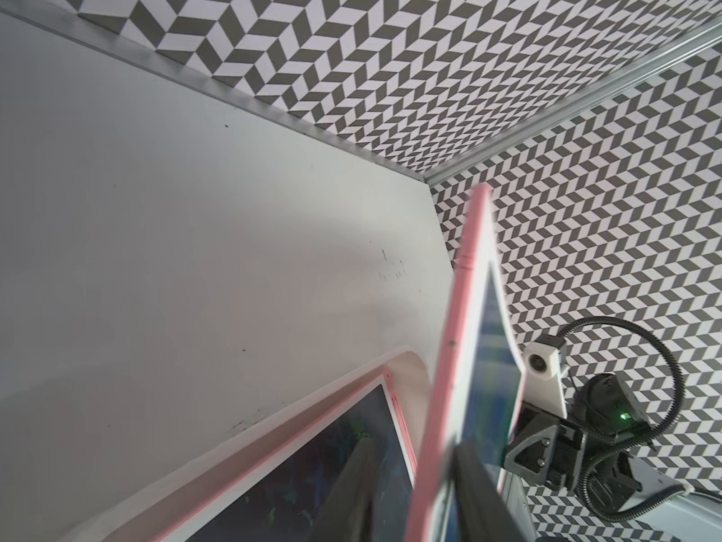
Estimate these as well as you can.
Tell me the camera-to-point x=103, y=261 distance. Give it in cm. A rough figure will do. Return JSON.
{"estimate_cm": 22}

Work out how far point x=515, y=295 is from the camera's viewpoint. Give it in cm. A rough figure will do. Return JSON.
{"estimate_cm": 76}

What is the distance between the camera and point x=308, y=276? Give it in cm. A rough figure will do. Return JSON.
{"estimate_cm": 38}

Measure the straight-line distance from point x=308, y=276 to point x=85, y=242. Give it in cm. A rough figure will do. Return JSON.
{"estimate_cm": 20}

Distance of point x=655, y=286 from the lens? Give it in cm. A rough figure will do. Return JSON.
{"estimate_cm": 59}

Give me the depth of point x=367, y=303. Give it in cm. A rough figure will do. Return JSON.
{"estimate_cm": 47}

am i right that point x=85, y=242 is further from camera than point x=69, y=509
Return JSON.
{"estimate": true}

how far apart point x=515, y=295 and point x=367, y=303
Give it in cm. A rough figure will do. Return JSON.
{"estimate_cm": 48}

